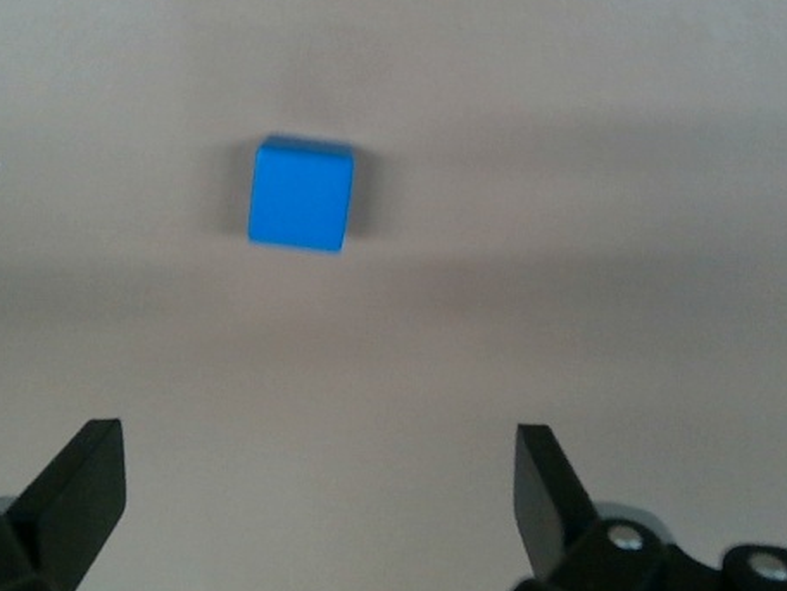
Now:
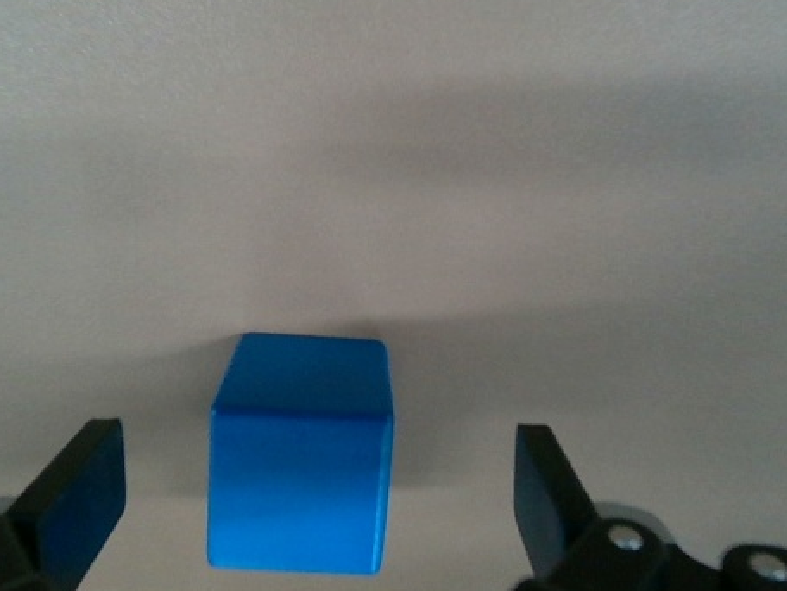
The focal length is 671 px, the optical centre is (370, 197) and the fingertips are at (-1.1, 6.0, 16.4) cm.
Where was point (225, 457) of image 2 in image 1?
[264, 173]
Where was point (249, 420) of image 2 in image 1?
[278, 154]
